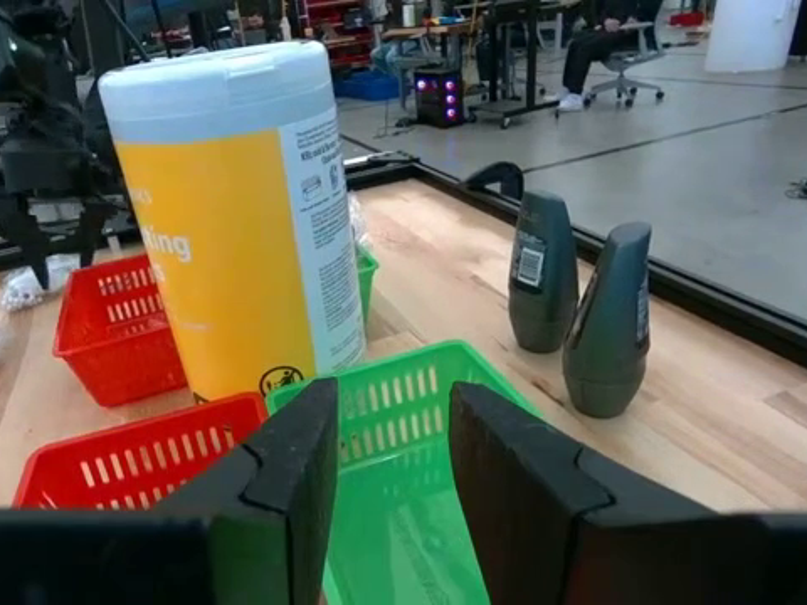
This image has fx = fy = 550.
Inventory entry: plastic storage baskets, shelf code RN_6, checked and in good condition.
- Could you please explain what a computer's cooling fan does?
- A cooling fan moves air through the computer to carry heat away from its components.
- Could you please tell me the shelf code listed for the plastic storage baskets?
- The shelf code listed is RN_6.
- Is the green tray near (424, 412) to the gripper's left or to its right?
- right
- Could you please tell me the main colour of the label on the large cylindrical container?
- The label is mainly yellow-orange.
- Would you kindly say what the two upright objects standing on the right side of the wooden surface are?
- They are two dark grey bottles.
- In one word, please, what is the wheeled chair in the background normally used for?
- Sitting
